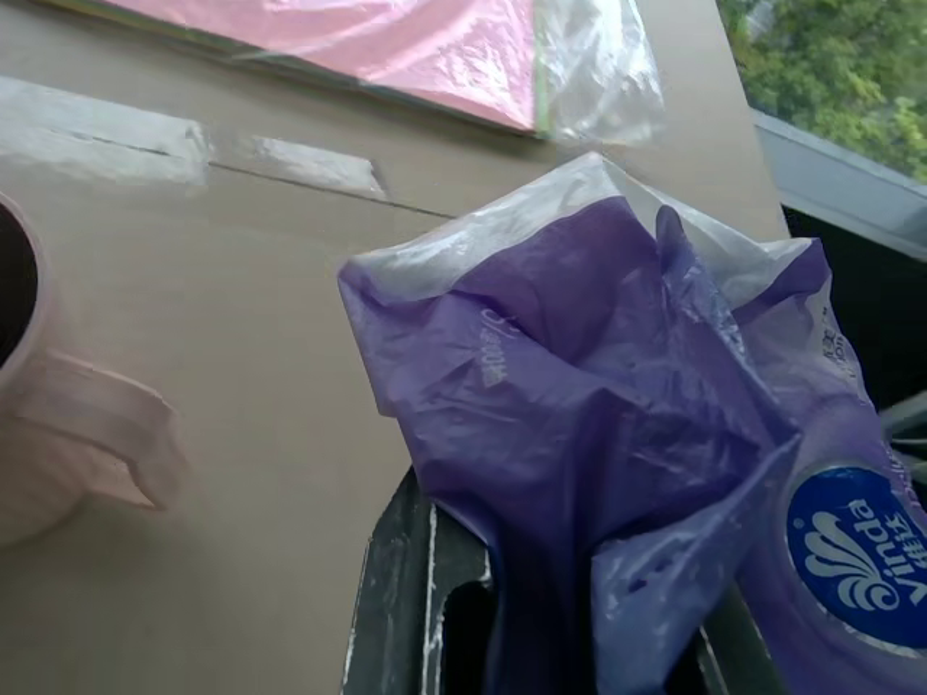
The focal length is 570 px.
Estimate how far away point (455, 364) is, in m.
0.074
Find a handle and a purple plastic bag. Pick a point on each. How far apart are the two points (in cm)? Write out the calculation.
Handle: at (91, 406), depth ~ 13.6 cm
Purple plastic bag: at (552, 326), depth ~ 8.5 cm
Gap in the image plane ~ 10.3 cm
Depth gap = 13.6 - 8.5 = 5.1 cm
Distance = sqrt(gap in the image plane**2 + depth gap**2) = sqrt(10.3**2 + 5.1**2) = 11.5 cm
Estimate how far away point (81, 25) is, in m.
0.276
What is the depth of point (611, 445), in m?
0.065
